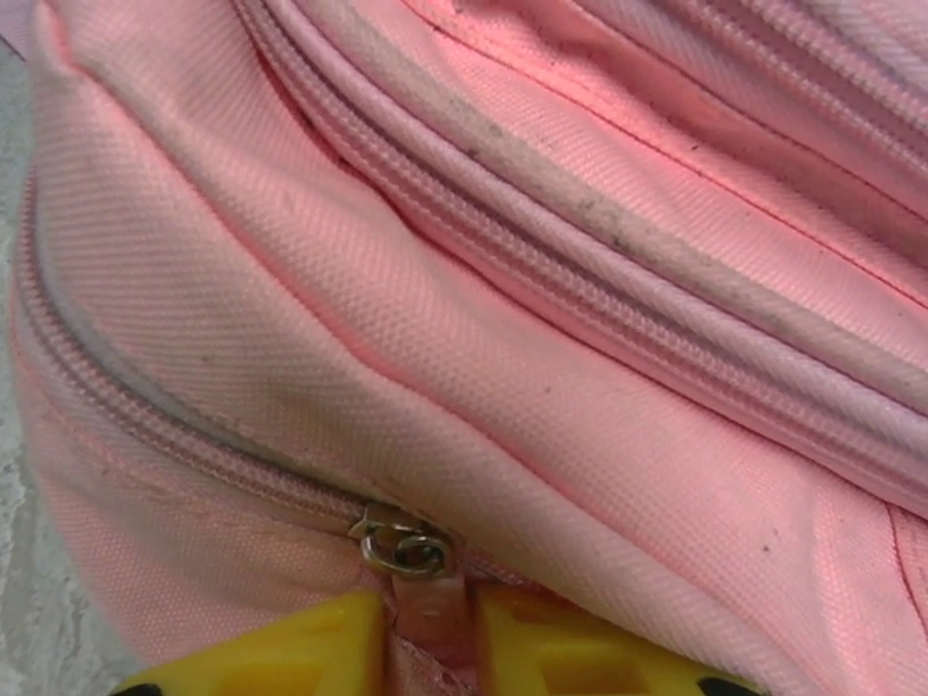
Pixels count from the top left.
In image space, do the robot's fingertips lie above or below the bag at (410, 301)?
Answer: Below
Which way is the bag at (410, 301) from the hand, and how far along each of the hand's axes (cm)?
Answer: Left 0.2 cm / up 5.2 cm / back 0.8 cm
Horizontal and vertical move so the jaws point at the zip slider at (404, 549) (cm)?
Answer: Left 0.3 cm / up 1.9 cm
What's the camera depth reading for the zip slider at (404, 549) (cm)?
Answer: 7.9 cm
